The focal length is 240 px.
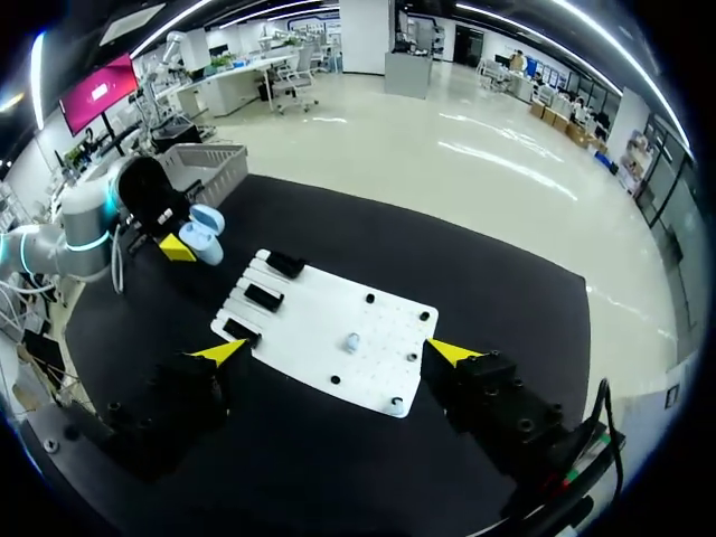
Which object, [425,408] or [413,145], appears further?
[413,145]

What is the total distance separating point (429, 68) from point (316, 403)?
416.1cm

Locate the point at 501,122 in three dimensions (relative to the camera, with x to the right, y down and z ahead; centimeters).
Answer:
(240.4, -212.9, 256.4)

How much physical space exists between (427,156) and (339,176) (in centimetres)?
85.3

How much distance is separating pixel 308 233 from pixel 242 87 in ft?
13.118

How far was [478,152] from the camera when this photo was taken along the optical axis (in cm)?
195.6

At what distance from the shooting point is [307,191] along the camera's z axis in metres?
0.468

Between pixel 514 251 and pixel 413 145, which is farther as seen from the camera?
pixel 413 145

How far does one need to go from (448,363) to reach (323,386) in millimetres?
226

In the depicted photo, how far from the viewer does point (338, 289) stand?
0.340 meters

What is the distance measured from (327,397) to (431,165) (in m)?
1.983

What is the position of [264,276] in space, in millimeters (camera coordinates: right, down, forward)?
(-123, 24, 351)

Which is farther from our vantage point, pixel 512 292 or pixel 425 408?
pixel 512 292

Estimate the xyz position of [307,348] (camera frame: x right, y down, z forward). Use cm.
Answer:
(-4.9, 11.4, 29.1)

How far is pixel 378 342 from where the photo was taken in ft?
0.964

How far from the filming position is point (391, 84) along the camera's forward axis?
9.868ft

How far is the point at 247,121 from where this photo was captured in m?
2.582

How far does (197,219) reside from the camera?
0.657 ft

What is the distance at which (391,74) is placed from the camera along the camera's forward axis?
2.863 m

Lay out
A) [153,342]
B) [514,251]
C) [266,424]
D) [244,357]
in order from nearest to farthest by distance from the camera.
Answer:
1. [244,357]
2. [266,424]
3. [153,342]
4. [514,251]

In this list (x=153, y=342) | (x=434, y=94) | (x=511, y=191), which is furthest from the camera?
(x=434, y=94)

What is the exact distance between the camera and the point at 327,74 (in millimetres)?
3950

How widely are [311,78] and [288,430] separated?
3.398 meters
